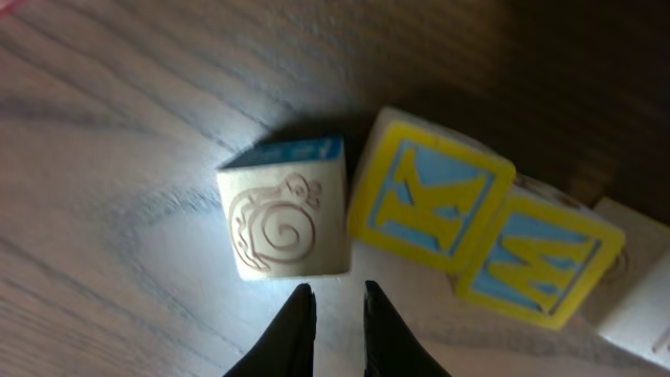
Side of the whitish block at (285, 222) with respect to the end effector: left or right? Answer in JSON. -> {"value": "left"}
